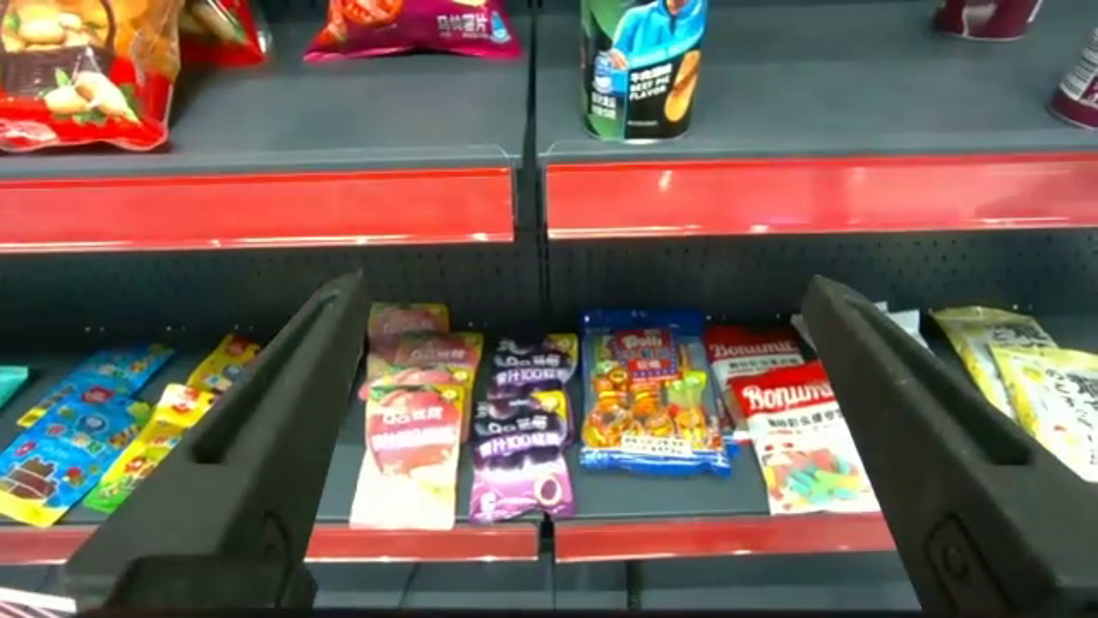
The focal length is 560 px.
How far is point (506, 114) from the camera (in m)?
0.345
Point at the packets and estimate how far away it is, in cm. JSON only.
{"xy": [652, 395], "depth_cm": 65.5}
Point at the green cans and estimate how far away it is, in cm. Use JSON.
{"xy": [640, 78], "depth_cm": 28.9}
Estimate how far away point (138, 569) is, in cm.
6.1
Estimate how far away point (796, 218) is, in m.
0.307
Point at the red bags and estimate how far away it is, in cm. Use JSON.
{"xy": [78, 69], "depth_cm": 31.2}
